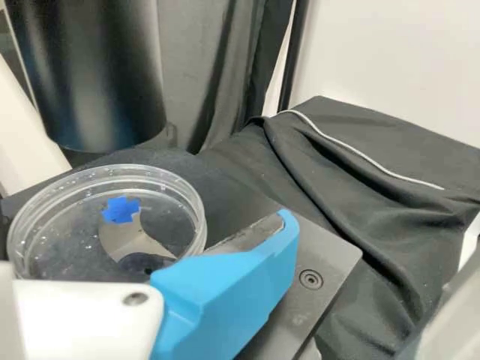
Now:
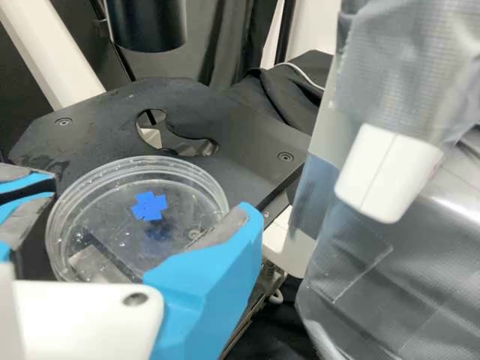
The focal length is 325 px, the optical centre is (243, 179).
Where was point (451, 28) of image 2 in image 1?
out of view
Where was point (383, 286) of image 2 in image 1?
out of view
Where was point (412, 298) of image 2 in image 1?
out of view
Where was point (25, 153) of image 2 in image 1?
out of view
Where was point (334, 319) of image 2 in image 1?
out of view
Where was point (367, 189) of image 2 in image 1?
out of view
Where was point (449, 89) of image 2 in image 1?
out of view
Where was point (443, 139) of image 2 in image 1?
out of view
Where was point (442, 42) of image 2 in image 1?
out of view
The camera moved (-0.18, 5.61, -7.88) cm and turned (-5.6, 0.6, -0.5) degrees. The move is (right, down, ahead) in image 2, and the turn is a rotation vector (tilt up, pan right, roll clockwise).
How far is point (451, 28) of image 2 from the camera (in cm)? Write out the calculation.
In image 1: out of view, so can't triangulate
Depth: about 7.2 cm
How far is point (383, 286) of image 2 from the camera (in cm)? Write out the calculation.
In image 1: out of view, so can't triangulate
Depth: about 13.2 cm
